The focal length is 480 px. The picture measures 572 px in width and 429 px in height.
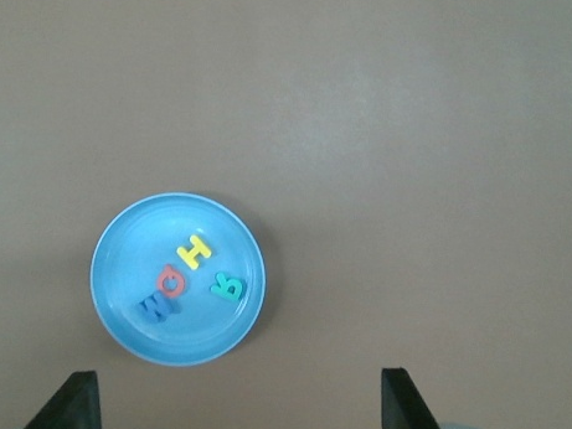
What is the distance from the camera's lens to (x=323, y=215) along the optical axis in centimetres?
56.0

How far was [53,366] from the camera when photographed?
568mm

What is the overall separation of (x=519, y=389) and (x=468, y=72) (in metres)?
0.382

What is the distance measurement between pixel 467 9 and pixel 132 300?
51.1cm

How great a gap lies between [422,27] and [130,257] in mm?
426

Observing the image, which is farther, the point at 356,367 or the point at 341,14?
the point at 356,367

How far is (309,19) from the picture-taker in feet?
1.775

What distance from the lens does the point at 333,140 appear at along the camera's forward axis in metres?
0.553

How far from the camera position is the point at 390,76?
0.548m

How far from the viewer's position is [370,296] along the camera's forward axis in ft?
1.869

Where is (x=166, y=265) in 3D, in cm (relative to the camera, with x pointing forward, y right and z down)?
(55.4, -13.8, 5.9)

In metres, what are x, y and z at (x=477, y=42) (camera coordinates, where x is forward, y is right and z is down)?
(0.547, 0.219, -0.197)

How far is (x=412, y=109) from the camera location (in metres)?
0.552

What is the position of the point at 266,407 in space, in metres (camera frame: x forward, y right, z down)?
(0.578, -0.024, 0.231)

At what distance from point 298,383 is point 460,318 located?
8.18 inches

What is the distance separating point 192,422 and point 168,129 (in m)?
0.350

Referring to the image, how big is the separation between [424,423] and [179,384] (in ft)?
1.664

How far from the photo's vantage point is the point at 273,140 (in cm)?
55.1

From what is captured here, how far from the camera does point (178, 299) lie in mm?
558
